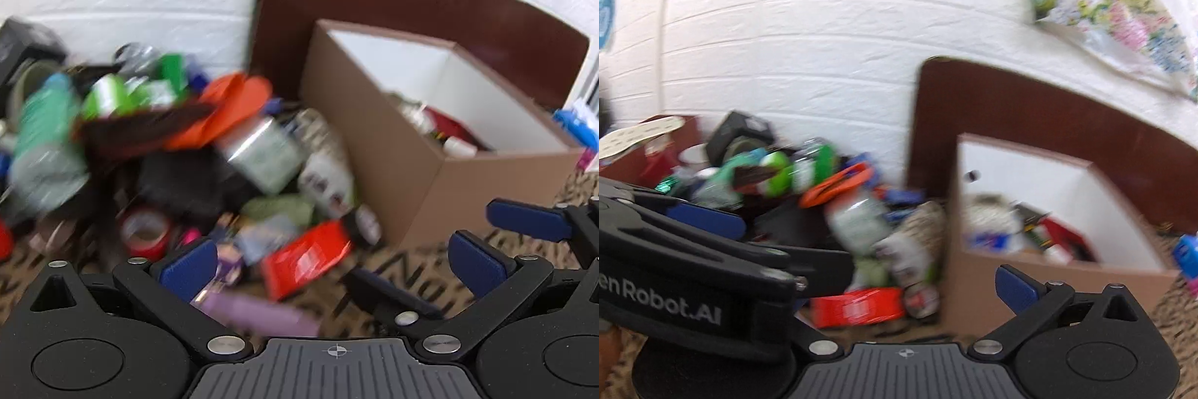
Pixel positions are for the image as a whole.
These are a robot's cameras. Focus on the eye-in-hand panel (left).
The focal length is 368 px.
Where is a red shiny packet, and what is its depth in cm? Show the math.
Pixel: (306, 257)
Edge pixels: (293, 241), (317, 279)
Size in the image = √((317 − 293)² + (279 − 241)²) = 45 px
True size ≈ 3.8 cm
Distance from the camera = focal length × true size ÷ size in the image = 368 × 3.8 ÷ 45 = 31.1 cm
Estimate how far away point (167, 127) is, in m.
0.185
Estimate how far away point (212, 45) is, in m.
0.463
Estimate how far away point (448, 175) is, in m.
0.290
